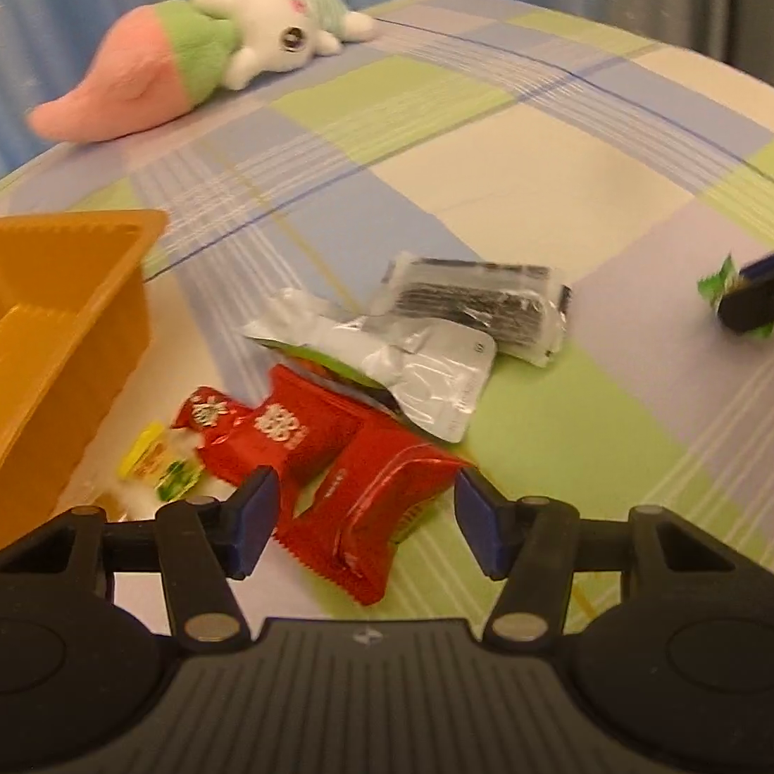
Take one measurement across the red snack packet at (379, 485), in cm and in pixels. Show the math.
Actual size ~ 5.8 cm
Edge pixels: (324, 576), (412, 433)
Size in pixels = sqrt((412 - 324)**2 + (576 - 433)**2) = 168 px
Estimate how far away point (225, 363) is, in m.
0.258
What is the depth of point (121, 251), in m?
0.256
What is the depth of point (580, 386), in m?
0.209
